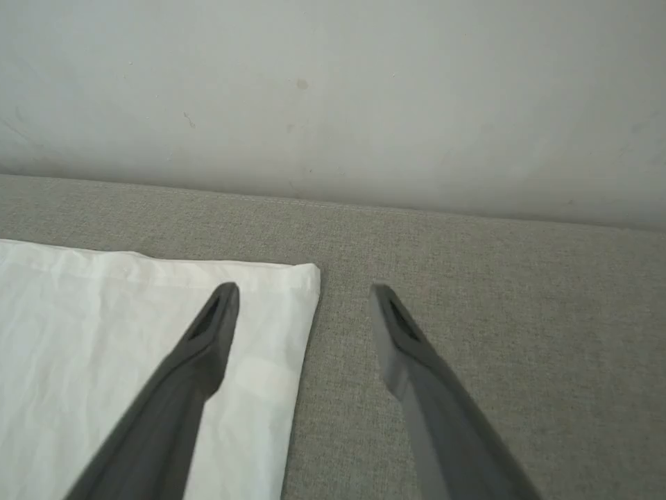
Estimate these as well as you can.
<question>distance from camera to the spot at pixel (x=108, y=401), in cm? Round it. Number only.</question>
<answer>21</answer>
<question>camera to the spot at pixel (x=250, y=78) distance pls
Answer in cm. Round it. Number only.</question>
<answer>27</answer>
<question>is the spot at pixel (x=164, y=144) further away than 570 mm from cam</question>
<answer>No.</answer>
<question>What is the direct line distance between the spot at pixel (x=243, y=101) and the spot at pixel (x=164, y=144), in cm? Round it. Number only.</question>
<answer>12</answer>
